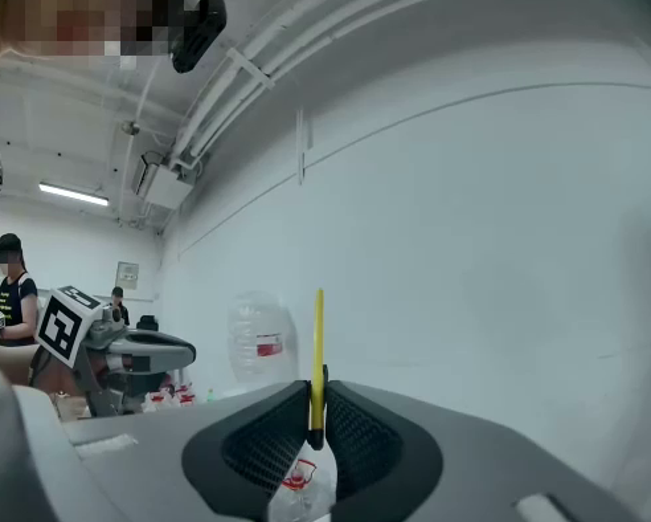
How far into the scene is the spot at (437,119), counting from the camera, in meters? Approximately 0.753 meters.
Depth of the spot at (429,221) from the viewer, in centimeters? Depth: 70.7 centimeters.
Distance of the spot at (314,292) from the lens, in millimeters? I'd estimate 967 millimeters.
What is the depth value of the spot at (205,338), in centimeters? It's about 162.2 centimeters away.
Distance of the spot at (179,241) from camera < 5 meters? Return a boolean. True
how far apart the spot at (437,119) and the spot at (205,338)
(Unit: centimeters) Approximately 229.1 centimeters.
